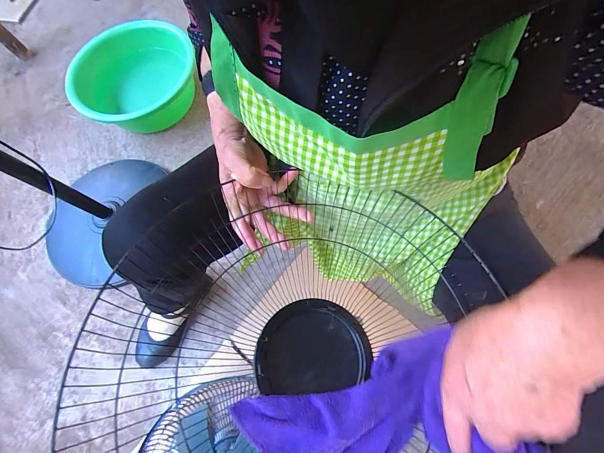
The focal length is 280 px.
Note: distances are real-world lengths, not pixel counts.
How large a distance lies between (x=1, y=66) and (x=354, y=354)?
1.52 meters

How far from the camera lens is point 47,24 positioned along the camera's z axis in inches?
43.43

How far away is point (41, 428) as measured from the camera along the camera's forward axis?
0.65 meters

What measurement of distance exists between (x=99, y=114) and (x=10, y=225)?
16.37 inches

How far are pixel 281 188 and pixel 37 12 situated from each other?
150.7 centimetres

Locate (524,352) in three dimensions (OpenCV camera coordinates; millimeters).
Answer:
(142, 80, 179)

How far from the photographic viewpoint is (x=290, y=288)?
2.337 feet

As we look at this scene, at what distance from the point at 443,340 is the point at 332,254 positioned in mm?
221

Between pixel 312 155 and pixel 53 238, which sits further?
pixel 53 238

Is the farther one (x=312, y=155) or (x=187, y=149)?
(x=187, y=149)

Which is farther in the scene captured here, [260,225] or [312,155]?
[260,225]

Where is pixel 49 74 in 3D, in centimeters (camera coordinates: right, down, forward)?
(-90.7, -54.7, 101.1)

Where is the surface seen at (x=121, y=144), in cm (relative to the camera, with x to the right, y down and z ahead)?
(-57.4, -26.1, 89.4)

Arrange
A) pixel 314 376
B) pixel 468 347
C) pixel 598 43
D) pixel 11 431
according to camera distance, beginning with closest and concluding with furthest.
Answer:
pixel 598 43 < pixel 468 347 < pixel 314 376 < pixel 11 431

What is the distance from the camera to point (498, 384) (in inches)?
7.67

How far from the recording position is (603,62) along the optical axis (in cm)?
15.0

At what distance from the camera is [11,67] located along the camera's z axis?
1.02 meters

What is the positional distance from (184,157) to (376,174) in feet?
2.52

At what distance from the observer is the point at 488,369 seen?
7.79 inches

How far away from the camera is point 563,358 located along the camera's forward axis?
0.17m

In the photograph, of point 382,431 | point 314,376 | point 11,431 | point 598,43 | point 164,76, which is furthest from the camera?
point 164,76

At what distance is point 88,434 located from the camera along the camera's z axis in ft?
2.10

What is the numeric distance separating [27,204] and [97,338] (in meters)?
0.48
